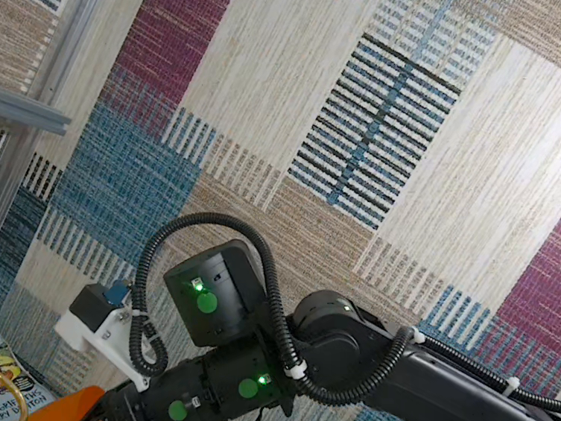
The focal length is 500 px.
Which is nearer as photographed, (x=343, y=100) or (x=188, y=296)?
(x=188, y=296)

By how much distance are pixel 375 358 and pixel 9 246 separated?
0.75 metres

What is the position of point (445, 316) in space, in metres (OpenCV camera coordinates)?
(0.240, 0.147, 0.721)

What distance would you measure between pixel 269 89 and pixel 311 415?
0.47m

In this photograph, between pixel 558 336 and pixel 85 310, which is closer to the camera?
pixel 85 310

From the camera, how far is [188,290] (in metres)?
0.38

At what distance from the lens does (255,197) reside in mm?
788

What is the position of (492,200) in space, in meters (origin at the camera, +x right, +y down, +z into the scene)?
(0.295, -0.010, 0.711)

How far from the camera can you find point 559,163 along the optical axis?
69.5 centimetres

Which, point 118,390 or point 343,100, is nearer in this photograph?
point 118,390

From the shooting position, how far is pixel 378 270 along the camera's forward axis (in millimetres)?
742

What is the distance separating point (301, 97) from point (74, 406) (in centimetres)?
51.6

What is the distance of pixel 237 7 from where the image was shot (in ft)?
2.64

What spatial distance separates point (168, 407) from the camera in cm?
38.3

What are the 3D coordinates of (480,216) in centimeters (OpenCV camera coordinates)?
(28.2, 1.1, 71.4)

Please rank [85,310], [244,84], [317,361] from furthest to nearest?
1. [244,84]
2. [85,310]
3. [317,361]

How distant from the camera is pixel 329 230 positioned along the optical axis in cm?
76.0

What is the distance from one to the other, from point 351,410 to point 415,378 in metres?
0.40

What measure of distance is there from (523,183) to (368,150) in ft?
0.71

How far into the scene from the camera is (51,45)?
0.84m

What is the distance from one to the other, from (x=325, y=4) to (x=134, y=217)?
1.396 ft

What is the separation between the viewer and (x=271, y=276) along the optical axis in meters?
0.39

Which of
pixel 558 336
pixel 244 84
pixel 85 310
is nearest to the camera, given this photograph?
pixel 85 310
